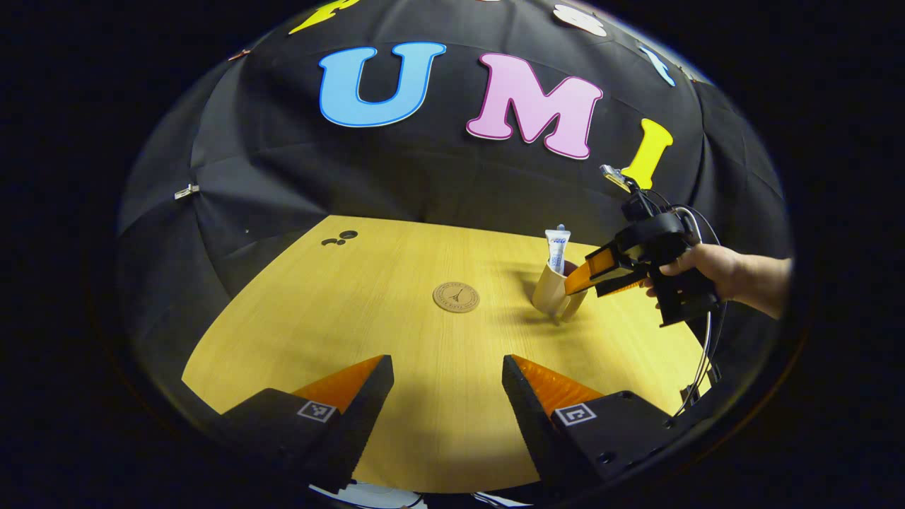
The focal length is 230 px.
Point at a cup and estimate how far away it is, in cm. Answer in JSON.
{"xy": [551, 290], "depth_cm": 39.4}
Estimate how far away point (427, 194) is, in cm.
62.0
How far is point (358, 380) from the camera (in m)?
0.104
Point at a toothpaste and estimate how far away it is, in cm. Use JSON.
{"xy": [557, 247], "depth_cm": 40.0}
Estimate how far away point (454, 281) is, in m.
0.475
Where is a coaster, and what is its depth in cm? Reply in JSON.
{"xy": [456, 297], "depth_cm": 43.1}
